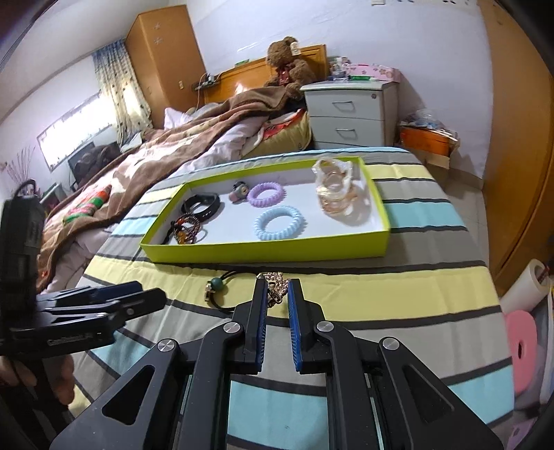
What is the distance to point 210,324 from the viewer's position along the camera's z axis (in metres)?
0.171

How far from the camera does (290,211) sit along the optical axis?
0.247 meters

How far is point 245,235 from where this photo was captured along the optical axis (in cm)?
24.4

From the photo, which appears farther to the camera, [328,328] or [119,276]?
[119,276]

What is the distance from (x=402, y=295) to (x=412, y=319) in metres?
0.024

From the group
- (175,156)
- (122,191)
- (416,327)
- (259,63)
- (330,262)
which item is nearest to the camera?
(416,327)

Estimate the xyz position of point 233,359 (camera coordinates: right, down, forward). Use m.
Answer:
(-0.015, 0.044, 0.064)

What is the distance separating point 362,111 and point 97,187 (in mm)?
1694

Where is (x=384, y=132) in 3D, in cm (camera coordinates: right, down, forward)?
(49.1, -45.1, 79.2)

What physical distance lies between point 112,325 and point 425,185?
14.58 inches

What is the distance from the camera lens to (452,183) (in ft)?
3.134

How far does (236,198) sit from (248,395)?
0.246 metres

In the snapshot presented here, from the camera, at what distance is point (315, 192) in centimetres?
27.7

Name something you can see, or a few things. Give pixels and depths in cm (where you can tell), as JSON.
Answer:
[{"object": "paper roll", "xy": [529, 280]}, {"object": "grey nightstand", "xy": [350, 114], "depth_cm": 82.3}, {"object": "gold chain-link hair clip", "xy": [275, 294]}, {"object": "brown blanket", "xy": [166, 152], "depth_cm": 96.9}]

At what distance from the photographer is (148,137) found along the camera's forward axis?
1663 mm

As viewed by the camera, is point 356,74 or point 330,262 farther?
point 356,74

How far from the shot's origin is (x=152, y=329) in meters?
0.174

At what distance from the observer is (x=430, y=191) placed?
0.228 m
